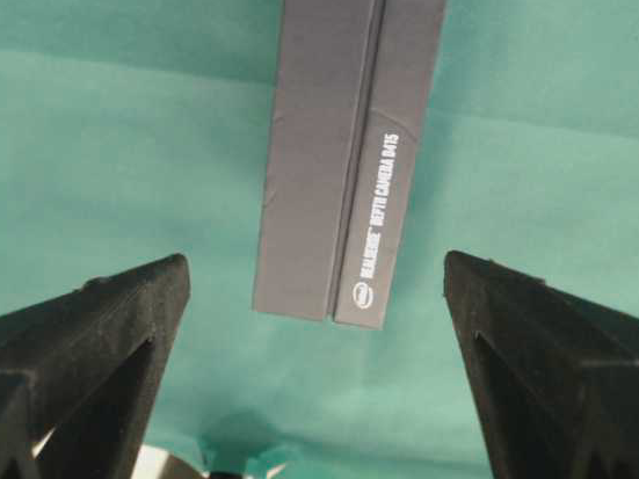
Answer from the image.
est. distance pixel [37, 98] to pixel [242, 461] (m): 0.234
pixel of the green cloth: [92, 133]
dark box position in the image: [351, 133]
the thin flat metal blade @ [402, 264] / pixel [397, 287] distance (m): not in the image
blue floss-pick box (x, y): no blue floss-pick box visible
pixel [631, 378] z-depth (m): 0.090
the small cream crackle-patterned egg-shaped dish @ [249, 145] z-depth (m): no small cream crackle-patterned egg-shaped dish visible
